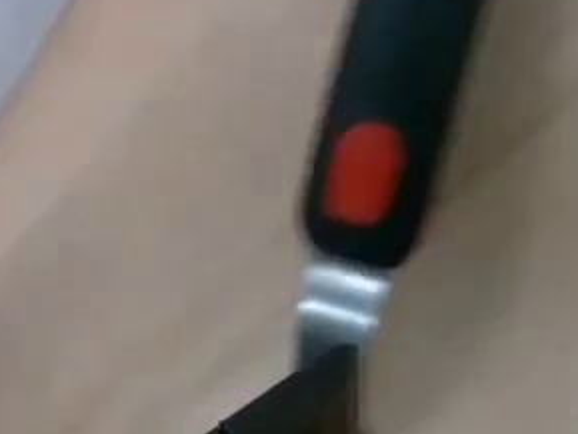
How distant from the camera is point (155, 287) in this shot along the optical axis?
0.186 metres

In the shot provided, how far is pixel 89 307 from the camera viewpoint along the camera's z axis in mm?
195

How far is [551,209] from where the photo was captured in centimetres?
14.2

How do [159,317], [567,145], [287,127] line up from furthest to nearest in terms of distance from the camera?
[159,317]
[287,127]
[567,145]

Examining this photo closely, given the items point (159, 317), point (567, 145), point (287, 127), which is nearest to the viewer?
point (567, 145)

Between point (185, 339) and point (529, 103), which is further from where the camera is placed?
point (185, 339)

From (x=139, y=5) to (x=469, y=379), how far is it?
0.406ft

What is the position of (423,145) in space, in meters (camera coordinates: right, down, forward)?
(0.026, -0.014, 0.124)

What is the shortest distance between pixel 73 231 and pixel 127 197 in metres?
0.020

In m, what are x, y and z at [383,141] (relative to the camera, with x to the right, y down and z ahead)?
(0.018, -0.014, 0.124)

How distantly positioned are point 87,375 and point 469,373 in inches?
4.40

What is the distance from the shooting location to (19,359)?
8.17 inches

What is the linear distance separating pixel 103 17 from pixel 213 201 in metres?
0.053

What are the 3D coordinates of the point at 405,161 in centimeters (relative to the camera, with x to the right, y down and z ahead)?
(2.2, -1.1, 12.3)

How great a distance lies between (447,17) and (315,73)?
0.041m

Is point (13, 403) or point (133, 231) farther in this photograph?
point (13, 403)

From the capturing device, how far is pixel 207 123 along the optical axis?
17.2 centimetres

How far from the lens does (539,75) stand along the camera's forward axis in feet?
0.458

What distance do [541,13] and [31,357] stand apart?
17.0 cm

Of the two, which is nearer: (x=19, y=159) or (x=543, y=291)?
(x=543, y=291)

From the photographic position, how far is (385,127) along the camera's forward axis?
4.89 inches

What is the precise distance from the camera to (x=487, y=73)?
14.4 centimetres

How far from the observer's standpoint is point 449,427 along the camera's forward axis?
6.30 inches
